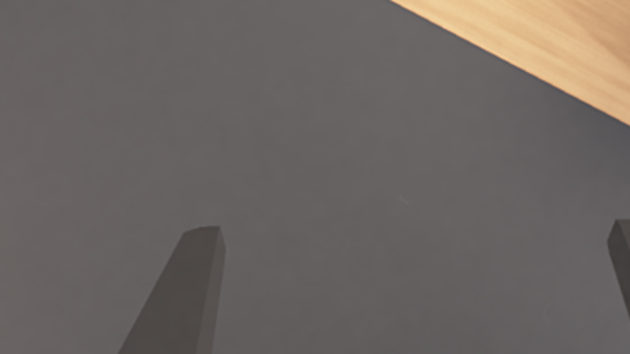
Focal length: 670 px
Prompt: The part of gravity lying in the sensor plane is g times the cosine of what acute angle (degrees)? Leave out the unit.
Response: 73

